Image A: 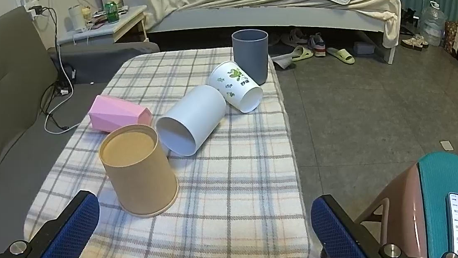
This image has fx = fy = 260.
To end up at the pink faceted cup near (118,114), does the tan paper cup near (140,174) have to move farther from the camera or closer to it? Farther.
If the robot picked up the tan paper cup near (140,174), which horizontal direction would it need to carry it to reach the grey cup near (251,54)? Right.
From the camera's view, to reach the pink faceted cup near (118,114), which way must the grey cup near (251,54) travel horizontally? Left.
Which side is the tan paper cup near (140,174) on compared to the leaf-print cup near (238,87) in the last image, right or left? Left.
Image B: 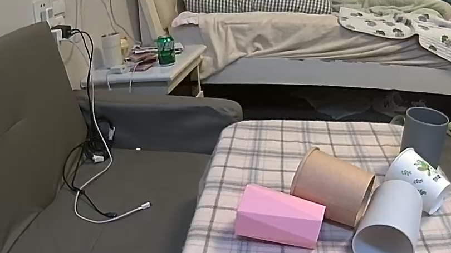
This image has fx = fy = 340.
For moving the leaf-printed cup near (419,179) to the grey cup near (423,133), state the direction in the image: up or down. Up.
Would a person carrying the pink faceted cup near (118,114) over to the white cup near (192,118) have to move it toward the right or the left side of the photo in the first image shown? Right.
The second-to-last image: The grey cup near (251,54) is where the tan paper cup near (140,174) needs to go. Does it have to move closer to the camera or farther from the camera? Farther.
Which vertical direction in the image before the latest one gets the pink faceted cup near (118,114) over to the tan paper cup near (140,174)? Down.
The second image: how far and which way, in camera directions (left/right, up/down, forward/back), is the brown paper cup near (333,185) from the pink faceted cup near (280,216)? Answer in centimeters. 6.4 centimetres to the right, 3.2 centimetres up, 2.6 centimetres forward.
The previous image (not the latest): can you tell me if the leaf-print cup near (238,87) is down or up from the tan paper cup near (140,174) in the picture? Up.
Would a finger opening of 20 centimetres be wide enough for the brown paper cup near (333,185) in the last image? Yep.
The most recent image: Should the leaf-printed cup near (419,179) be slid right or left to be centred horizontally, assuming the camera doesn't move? Left.
